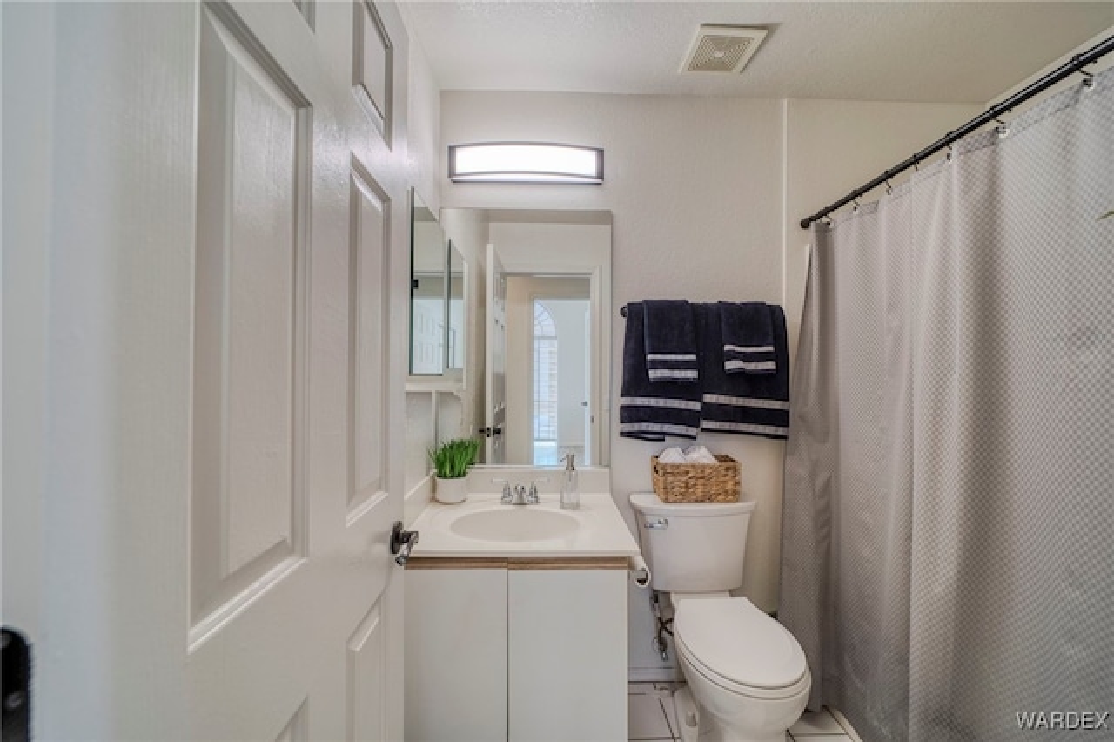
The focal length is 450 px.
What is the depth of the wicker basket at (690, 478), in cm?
163.0
